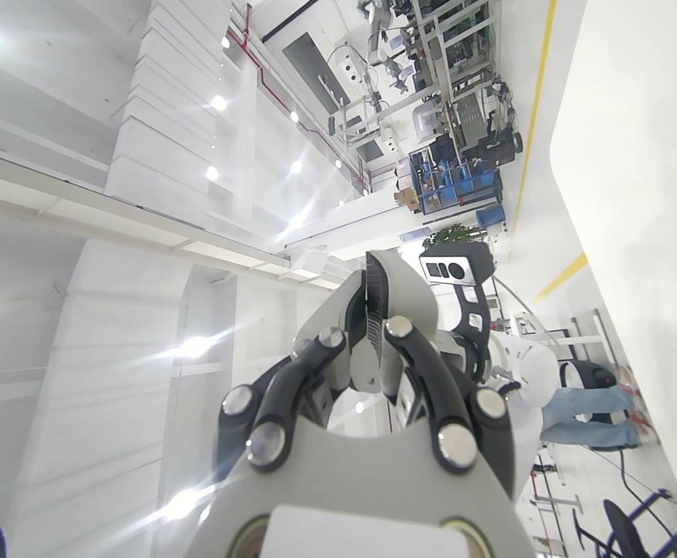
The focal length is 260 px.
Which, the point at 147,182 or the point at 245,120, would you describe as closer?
the point at 147,182

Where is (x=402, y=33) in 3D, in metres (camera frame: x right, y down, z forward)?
(0.856, -3.281, 3.109)

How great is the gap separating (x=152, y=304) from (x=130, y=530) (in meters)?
2.946

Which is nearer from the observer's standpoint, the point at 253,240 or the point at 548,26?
the point at 548,26

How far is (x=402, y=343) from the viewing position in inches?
3.34

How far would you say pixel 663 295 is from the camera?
9.54 inches

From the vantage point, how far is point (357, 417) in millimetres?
6065

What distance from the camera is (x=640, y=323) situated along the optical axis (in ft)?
0.975

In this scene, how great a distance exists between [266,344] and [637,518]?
534.0 centimetres

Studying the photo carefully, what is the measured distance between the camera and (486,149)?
324.5 centimetres

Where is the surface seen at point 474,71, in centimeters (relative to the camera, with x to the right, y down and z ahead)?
(182.6, -278.2, 303.4)

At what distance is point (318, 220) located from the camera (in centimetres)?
665.0

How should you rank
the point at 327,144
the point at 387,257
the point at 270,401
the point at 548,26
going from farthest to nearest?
the point at 327,144, the point at 548,26, the point at 387,257, the point at 270,401

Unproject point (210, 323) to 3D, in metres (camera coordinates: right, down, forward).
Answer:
(-2.231, 0.773, 4.848)

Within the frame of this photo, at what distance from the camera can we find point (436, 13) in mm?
2641

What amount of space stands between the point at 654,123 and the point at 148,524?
584.3 cm

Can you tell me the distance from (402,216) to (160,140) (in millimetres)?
4433

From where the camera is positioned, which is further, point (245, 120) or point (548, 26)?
point (245, 120)

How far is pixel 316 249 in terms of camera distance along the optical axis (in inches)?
247.57

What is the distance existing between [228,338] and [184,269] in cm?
142.1

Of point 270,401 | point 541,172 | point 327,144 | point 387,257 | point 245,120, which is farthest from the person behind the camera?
point 327,144

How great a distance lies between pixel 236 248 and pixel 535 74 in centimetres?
459.9

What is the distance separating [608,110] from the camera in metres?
0.260
